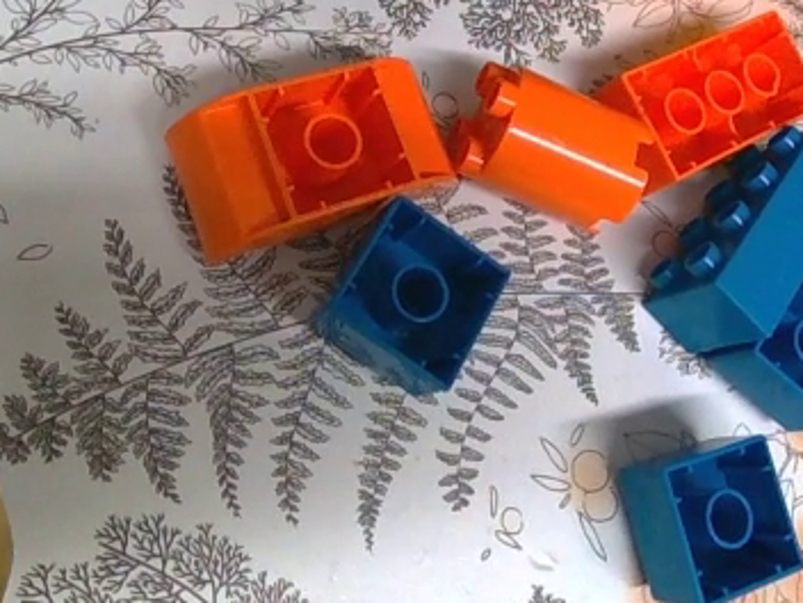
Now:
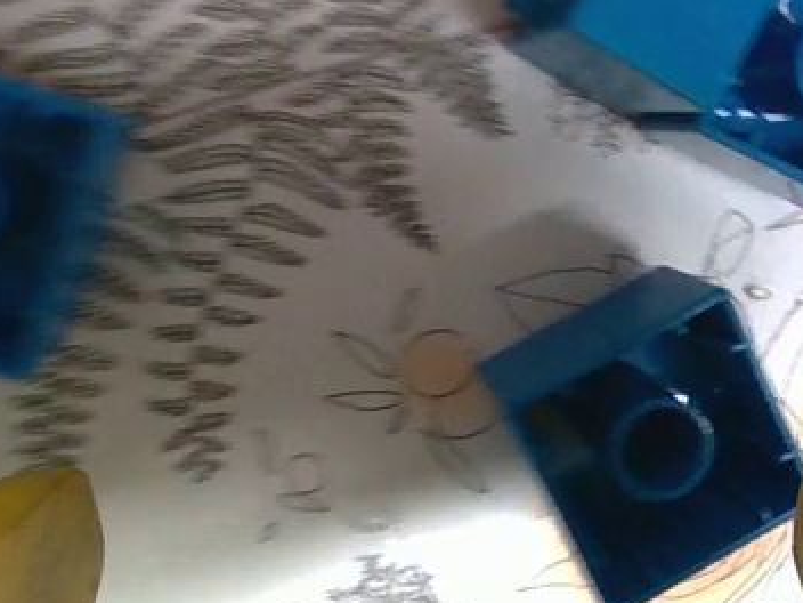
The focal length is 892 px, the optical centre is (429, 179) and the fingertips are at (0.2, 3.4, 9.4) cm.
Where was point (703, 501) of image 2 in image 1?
[746, 556]
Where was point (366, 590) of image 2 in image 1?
out of view
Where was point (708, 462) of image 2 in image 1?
[750, 531]
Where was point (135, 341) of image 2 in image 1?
[438, 413]
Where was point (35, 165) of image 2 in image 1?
[461, 288]
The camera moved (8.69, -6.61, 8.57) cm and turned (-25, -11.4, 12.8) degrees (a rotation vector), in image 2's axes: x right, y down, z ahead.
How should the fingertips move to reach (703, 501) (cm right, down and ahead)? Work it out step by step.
Same point in image 1: (746, 556)
Lens distortion: small
Corrected for the turn = (746, 556) rotated by (25, 11.4, -12.8) degrees = (972, 64)
Parallax in y = 64 - 501 = -437 px
Pixels from centre = 64 - 179 = -115 px
Depth = (focal length × move down - pixels from centre × move ahead) / parallax = (892 × (-6.61) - (-115) × 8.57) / (-437) = (-5896.12 - (-985.55)) / (-437) = -4910.57 / (-437) = 11.2 cm
Right of the camera = (x - centre x) × depth / focal length = (703 - 429) × 11.2 / 892 = 3.4 cm
Down from the camera = (y - centre y) × depth / focal length = (501 - 179) × 11.2 / 892 = 4.0 cm
Offset = (right, down, depth) - fingertips = (3.4, 4.0, 11.2) - (0.2, 3.4, 9.4) = (3.2, 0.6, 1.8) cm
Would the fingertips close on that exact spot? maybe
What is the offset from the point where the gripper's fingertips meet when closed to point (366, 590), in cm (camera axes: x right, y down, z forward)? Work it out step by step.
Same point in image 1: out of view, so can't triangulate
Depth ≈ 13.0 cm
Right of the camera = (x - centre x) × depth / focal length = (366 - 429) × 13.0 / 892 = -0.9 cm
Down from the camera = (y - centre y) × depth / focal length = (590 - 179) × 13.0 / 892 = 6.0 cm
Offset = (right, down, depth) - fingertips = (-0.9, 6.0, 13.0) - (0.2, 3.4, 9.4) = (-1.1, 2.6, 3.6) cm
Would the fingertips close on that exact spot? no
